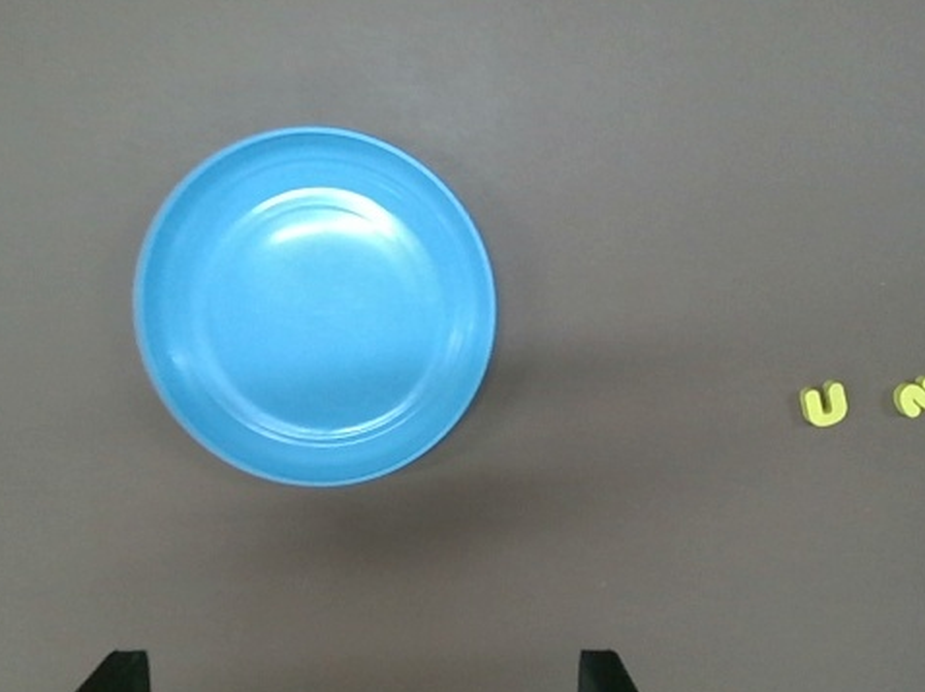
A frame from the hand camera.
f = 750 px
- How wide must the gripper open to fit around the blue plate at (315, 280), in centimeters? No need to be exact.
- The width of the blue plate at (315, 280) is 20 cm.
